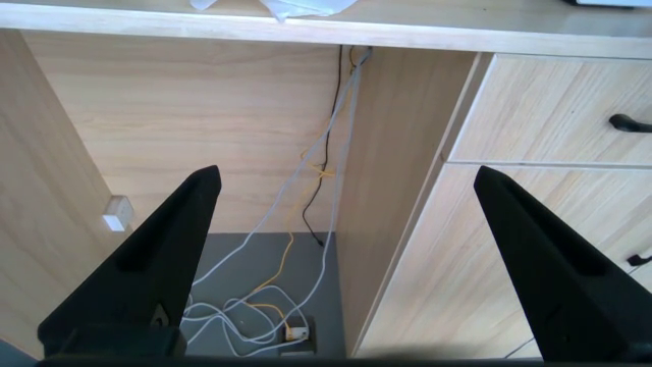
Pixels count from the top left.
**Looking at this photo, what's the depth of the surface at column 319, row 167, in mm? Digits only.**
982

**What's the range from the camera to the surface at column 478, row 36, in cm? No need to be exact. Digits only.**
29

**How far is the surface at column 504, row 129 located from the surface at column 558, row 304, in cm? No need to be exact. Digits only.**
33

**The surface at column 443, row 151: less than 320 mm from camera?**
nope

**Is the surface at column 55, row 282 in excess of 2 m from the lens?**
nope

